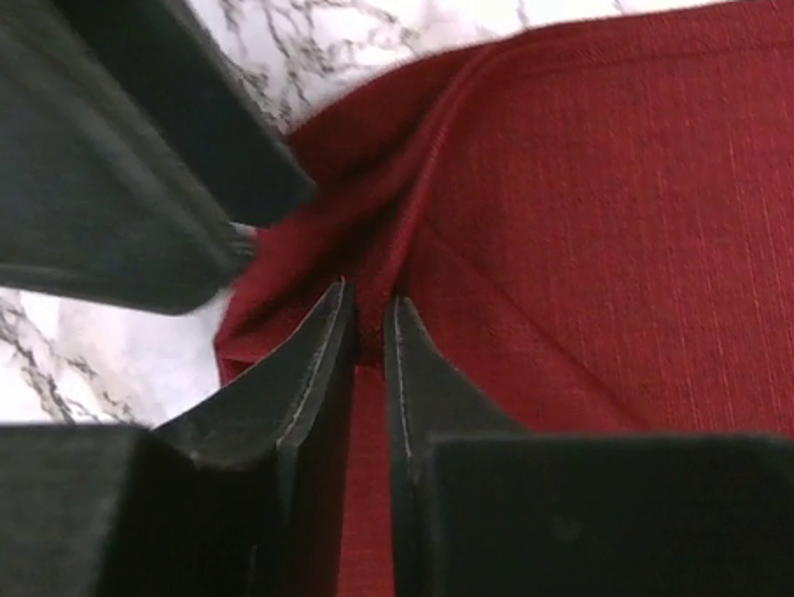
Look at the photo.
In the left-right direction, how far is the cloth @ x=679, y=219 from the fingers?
Roughly 8.2 cm right for the cloth @ x=679, y=219.
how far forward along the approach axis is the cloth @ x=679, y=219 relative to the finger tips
Estimated 4.0 cm.
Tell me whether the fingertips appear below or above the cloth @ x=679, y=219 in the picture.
The fingertips appear below the cloth @ x=679, y=219 in the picture.
